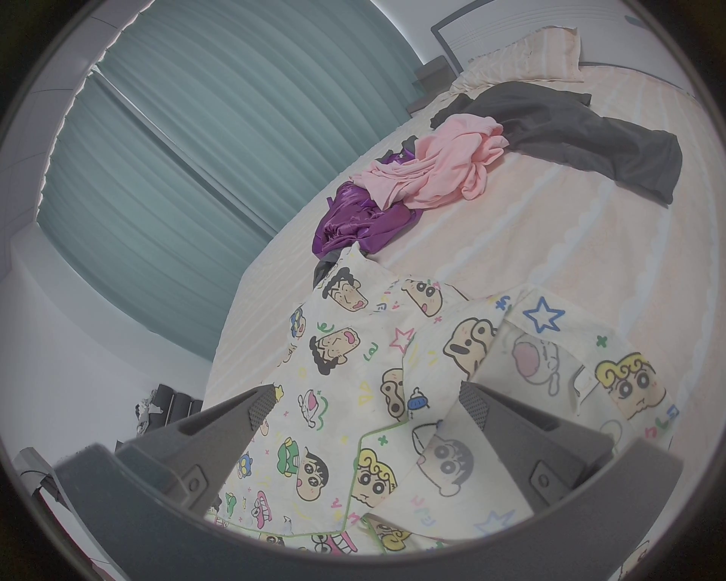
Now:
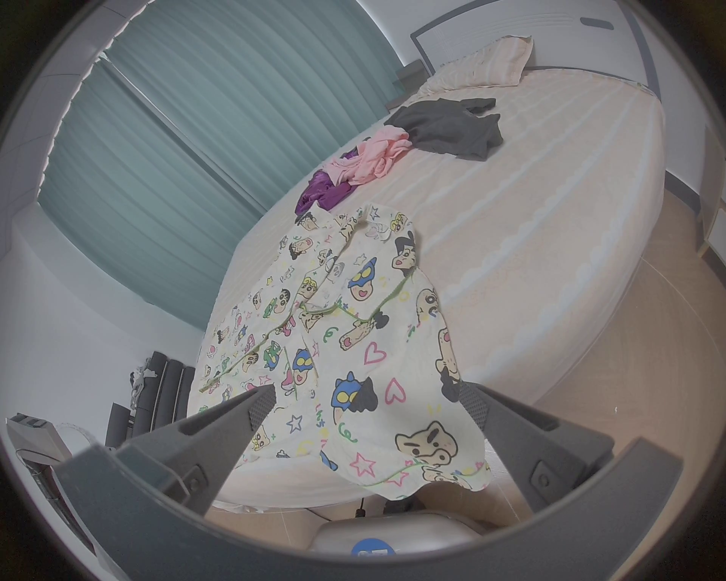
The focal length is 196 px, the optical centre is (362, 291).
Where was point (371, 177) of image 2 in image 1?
[452, 197]
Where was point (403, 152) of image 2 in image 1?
[500, 157]
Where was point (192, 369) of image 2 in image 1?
[200, 402]
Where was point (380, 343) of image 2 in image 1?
out of view
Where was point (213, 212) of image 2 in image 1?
[217, 234]
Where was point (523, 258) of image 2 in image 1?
out of view
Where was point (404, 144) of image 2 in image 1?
[500, 144]
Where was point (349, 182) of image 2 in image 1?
[408, 203]
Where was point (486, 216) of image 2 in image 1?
out of view
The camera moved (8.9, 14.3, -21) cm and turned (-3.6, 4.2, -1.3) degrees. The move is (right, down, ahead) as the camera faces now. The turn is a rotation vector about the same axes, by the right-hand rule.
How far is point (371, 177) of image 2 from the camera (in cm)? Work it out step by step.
In image 1: (452, 197)
Lens distortion: too large to triangulate
Estimated depth ≈ 45.9 cm
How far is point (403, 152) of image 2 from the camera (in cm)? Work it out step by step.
In image 1: (500, 157)
Lens distortion: too large to triangulate
Estimated depth ≈ 43.9 cm
